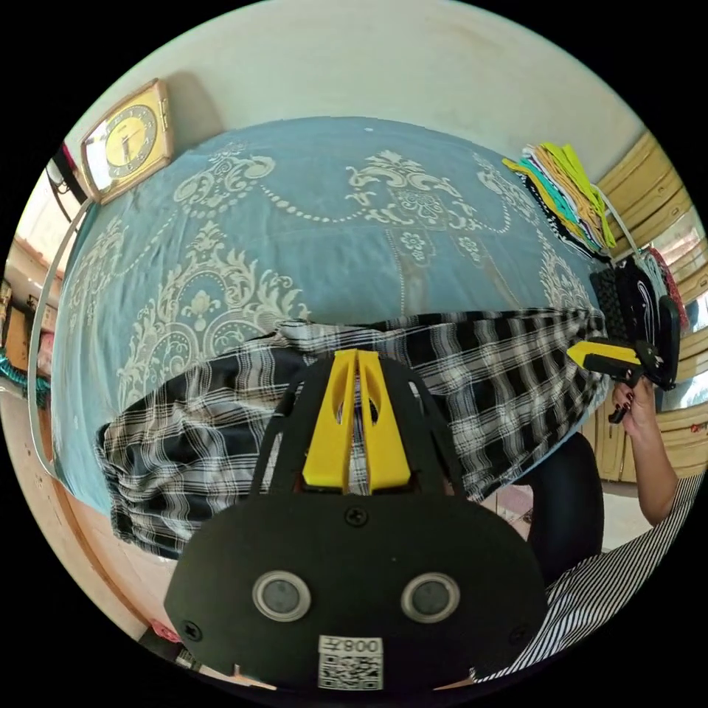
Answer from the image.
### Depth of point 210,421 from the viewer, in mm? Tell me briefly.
About 196 millimetres.

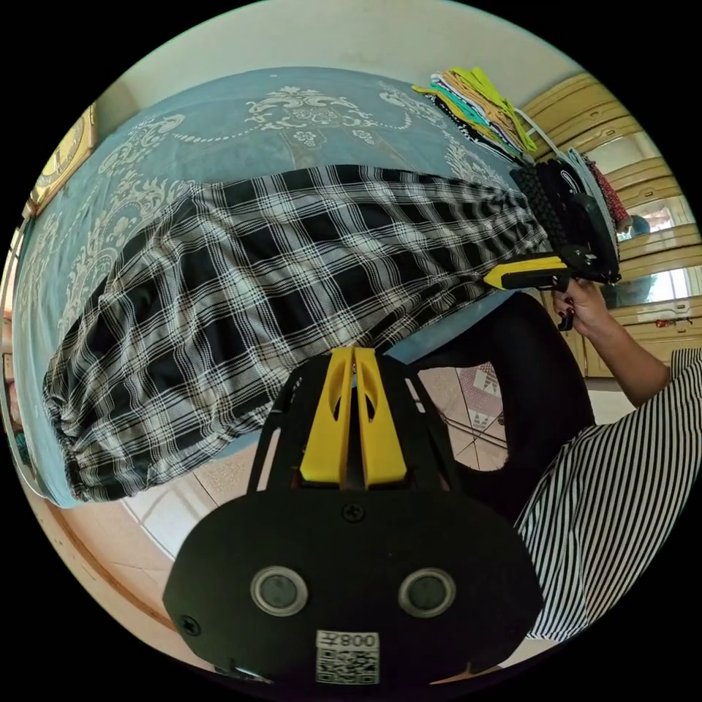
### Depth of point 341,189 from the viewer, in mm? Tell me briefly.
About 238 millimetres.

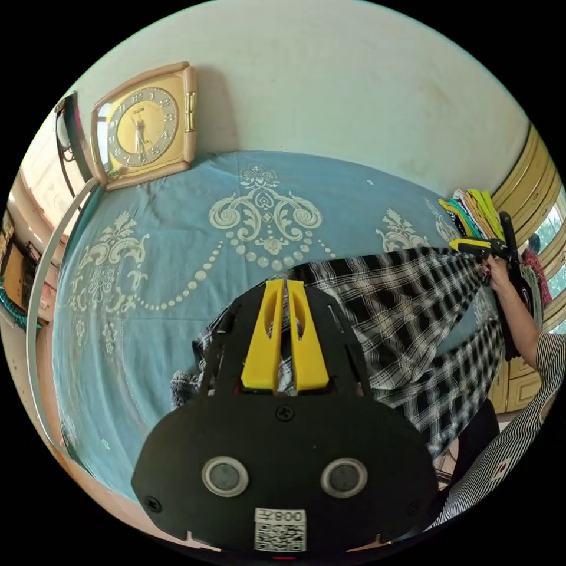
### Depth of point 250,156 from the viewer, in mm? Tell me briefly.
About 433 millimetres.

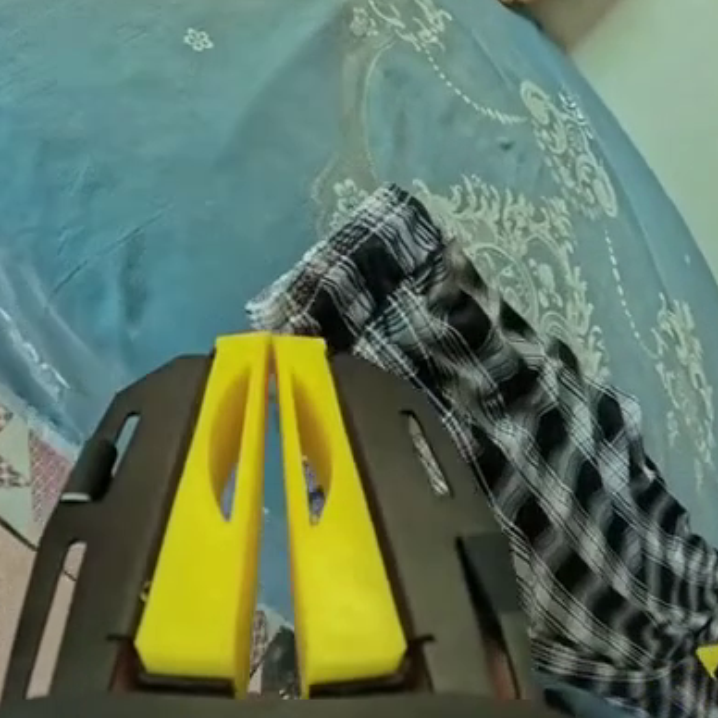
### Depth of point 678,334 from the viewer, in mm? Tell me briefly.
About 808 millimetres.

